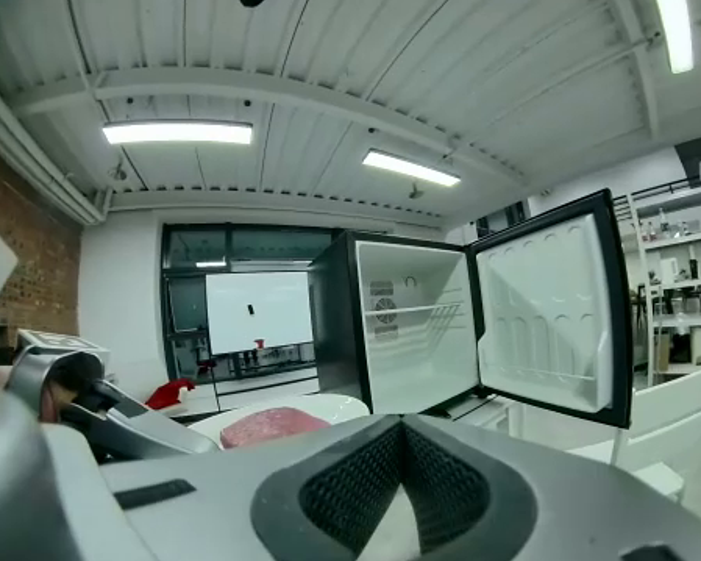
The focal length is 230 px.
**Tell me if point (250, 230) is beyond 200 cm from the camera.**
yes

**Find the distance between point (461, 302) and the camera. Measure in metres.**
Estimated at 0.685 m.

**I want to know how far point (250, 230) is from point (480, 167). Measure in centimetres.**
roughly 340.5 cm

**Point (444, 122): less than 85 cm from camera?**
no

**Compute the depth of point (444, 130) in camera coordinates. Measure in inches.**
Close to 87.2 in.

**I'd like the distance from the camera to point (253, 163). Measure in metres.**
The camera is 2.712 m from point (253, 163).

